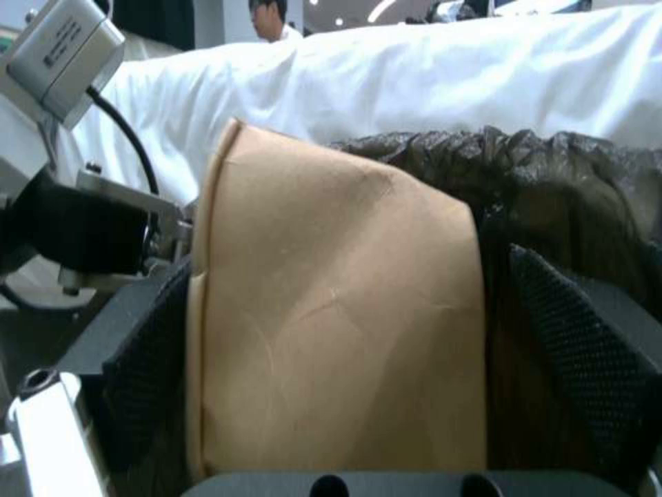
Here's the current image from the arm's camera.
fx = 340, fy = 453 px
What's the depth to the spot at x=621, y=42? Reply in plain English.
Estimated at 0.262 m.
What's the depth to the spot at x=440, y=121? Reply in plain English.
Estimated at 0.297 m.
What's the depth to the spot at x=45, y=103? Reply in plain English.
Estimated at 0.175 m.
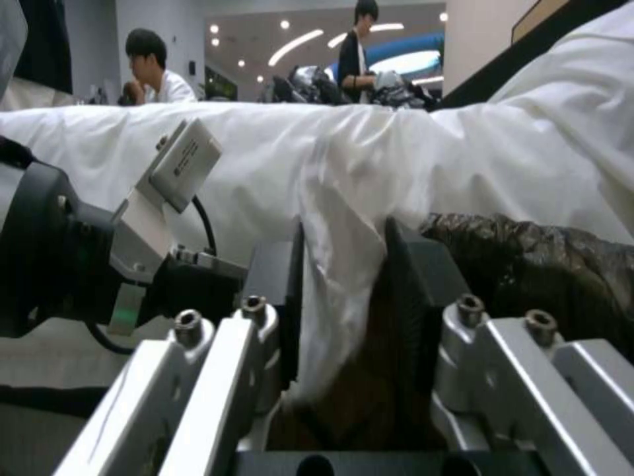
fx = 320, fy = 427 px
What's the depth to the spot at x=617, y=230? Reply in plain English.
Estimated at 0.212 m.
What's the depth to the spot at x=367, y=131? Reply in plain English.
Estimated at 0.255 m.
What's the depth to the spot at x=432, y=199? Reply in plain English.
Estimated at 0.237 m.
